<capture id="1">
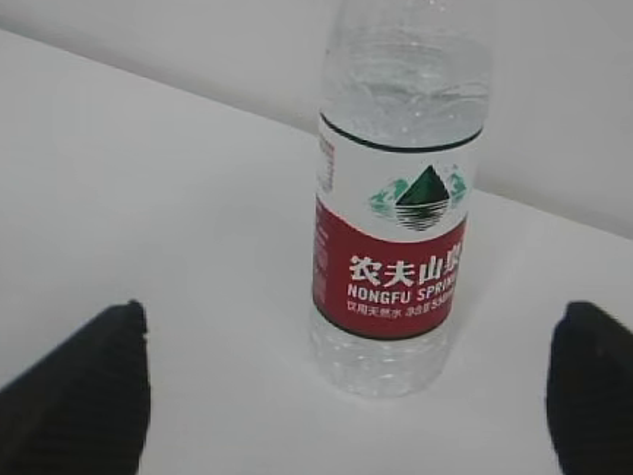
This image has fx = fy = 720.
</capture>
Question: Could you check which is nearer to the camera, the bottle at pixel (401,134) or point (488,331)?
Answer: the bottle at pixel (401,134)

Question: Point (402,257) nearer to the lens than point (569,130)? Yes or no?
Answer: yes

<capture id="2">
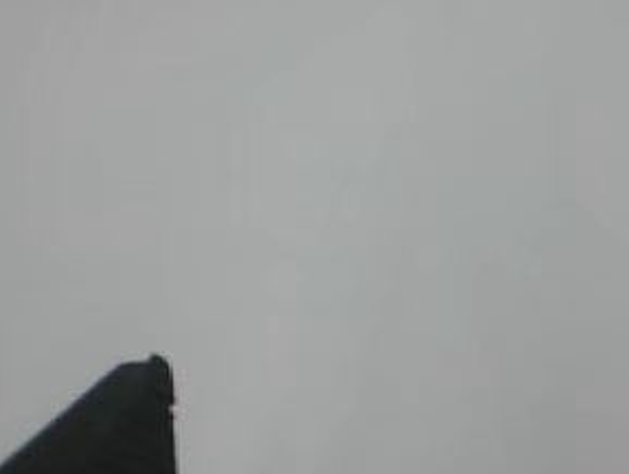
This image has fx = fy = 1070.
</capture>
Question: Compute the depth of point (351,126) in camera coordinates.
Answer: 17.0 inches

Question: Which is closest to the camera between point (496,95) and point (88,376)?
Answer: point (88,376)

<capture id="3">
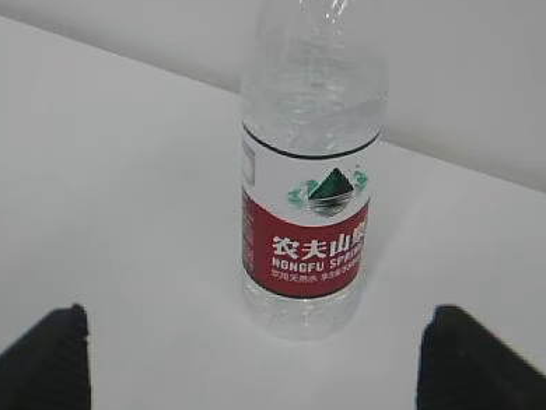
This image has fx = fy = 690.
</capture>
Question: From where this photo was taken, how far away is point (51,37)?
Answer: 24.0 inches

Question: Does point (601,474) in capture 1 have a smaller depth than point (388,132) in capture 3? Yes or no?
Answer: yes

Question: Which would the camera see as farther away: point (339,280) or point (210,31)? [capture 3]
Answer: point (210,31)

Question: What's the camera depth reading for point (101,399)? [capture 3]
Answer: 13.2 inches

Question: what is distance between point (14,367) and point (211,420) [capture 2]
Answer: 2.8 inches

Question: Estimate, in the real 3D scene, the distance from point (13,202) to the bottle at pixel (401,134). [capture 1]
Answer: 10.9 inches

